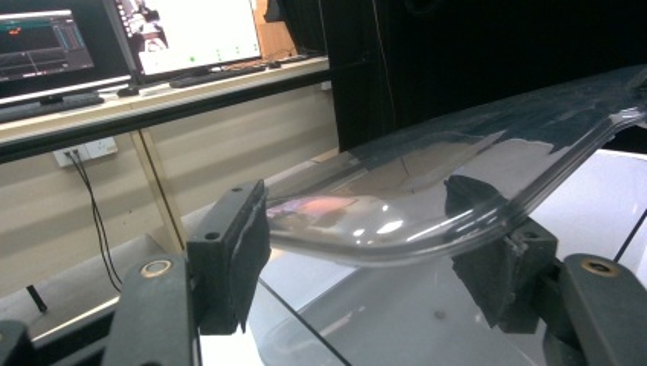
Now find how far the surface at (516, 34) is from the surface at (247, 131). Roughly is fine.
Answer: Looks like 1101 millimetres.
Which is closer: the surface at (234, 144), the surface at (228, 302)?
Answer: The surface at (228, 302) is the nearer one.
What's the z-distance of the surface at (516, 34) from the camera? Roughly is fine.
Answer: Somewhere near 1113 millimetres.
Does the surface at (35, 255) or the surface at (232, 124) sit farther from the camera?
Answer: The surface at (232, 124) is the farther one.
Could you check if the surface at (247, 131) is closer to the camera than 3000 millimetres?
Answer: Yes.
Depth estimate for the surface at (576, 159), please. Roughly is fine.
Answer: I'd say 92 millimetres.
